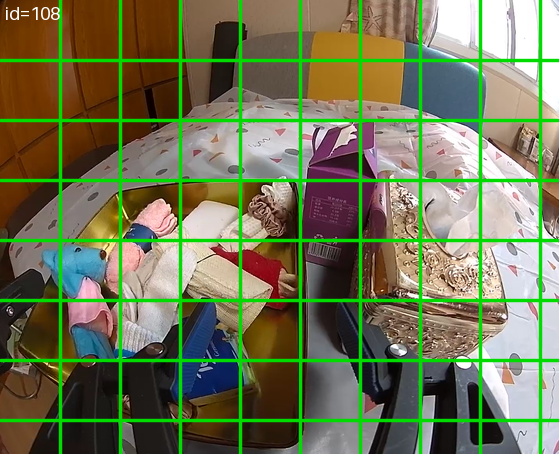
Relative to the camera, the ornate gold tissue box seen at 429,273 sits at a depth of 13 cm.
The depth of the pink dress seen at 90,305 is 16 cm.
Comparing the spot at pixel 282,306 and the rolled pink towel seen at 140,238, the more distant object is the rolled pink towel seen at 140,238.
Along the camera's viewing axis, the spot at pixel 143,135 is 111 cm out.
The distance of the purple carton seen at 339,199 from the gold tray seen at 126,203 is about 32 cm.
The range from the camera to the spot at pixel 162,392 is 5 cm.
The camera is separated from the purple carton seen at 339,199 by 20 cm.
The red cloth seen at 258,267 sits 21 cm from the camera.
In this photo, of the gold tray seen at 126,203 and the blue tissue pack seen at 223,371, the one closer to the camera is the blue tissue pack.
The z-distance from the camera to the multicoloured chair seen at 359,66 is 76 cm.
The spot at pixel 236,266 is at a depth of 19 cm.
